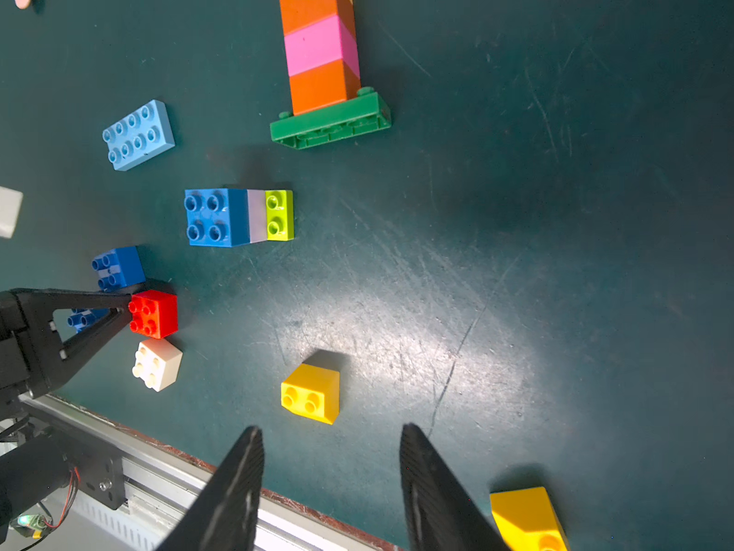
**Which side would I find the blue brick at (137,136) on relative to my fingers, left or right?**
left

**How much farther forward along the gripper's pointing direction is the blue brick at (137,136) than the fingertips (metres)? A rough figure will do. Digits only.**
0.20

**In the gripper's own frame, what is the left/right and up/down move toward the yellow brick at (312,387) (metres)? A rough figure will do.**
0.01 left; 0.07 down

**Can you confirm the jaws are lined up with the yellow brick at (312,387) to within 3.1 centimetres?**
No

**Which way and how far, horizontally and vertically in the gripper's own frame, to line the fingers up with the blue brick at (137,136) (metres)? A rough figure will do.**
0.15 left; 0.07 up

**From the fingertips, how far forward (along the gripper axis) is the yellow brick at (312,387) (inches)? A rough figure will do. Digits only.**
3

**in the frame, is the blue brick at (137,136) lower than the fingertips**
No

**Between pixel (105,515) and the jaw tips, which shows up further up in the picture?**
The jaw tips

